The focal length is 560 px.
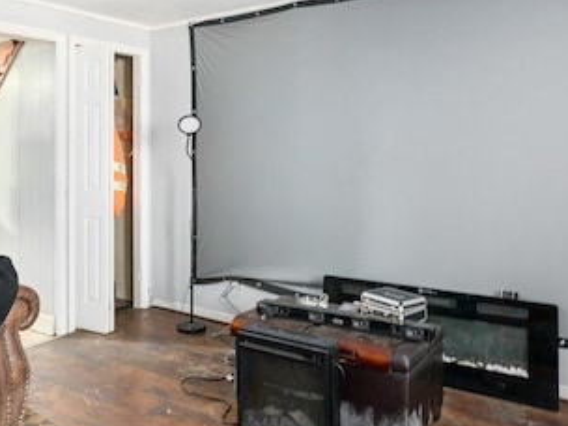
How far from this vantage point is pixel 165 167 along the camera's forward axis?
469cm

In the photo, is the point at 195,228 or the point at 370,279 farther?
the point at 195,228

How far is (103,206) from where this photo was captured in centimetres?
410

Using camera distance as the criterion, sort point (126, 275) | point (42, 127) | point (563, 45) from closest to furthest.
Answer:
point (563, 45) < point (42, 127) < point (126, 275)

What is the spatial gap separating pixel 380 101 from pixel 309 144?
1.97 ft

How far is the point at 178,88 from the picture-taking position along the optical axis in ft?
14.9

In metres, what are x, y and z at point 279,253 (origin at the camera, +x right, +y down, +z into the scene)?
(-0.04, 0.27, 4.12)

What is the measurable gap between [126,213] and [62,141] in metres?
1.11

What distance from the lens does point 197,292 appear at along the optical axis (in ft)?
15.2

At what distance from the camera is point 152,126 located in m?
4.73

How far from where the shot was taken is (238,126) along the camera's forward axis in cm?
423

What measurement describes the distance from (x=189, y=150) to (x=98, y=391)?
76.7 inches

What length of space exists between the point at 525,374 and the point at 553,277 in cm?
54

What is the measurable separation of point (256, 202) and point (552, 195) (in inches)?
78.1

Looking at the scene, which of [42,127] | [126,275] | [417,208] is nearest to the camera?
[417,208]

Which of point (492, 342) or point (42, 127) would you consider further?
point (42, 127)

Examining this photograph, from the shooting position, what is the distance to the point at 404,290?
11.3 ft

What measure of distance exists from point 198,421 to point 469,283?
1686 mm

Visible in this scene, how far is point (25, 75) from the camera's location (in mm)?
4177

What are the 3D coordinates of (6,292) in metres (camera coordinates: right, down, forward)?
(-1.24, 0.34, 2.51)

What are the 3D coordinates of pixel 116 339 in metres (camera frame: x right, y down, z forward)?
(-1.20, 0.88, 4.10)

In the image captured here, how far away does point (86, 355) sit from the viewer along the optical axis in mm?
3775

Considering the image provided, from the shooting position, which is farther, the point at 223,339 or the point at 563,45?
the point at 223,339
